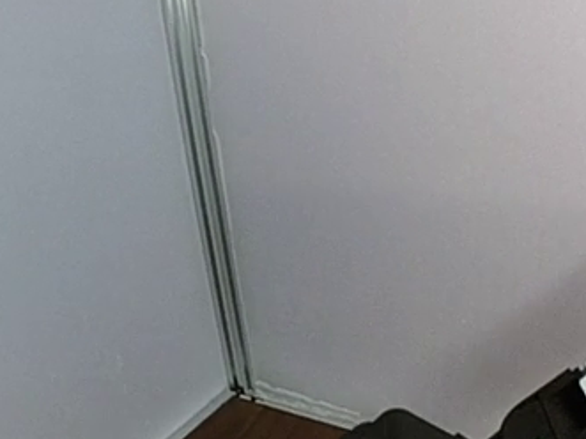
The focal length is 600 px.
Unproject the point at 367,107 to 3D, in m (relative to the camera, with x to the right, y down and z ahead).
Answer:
(0.087, -0.130, 0.681)

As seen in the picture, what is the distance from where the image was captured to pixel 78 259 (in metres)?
0.66

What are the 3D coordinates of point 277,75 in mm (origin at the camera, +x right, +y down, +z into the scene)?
(-19, -180, 731)

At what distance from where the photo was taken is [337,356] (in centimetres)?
82.2

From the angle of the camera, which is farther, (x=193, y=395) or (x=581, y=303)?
(x=193, y=395)

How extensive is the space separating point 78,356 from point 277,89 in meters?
0.41

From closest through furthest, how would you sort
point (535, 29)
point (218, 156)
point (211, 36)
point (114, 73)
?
1. point (535, 29)
2. point (114, 73)
3. point (211, 36)
4. point (218, 156)

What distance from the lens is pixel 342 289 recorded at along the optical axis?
0.78m

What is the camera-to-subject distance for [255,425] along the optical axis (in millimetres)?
825

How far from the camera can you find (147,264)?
2.481ft

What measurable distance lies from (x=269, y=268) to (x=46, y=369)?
0.34 m

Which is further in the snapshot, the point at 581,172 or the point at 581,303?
the point at 581,303

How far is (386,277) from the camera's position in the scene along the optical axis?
0.74m

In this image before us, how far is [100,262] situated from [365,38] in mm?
409

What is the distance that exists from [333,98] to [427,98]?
0.391ft

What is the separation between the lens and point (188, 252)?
2.684 ft

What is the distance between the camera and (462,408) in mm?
734

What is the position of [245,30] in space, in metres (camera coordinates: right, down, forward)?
(-0.060, -0.241, 0.735)

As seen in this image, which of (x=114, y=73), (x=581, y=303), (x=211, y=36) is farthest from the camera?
(x=211, y=36)

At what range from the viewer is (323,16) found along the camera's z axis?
67.2 cm

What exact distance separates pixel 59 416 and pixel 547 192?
1.999ft

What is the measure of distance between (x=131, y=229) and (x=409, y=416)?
0.50 meters
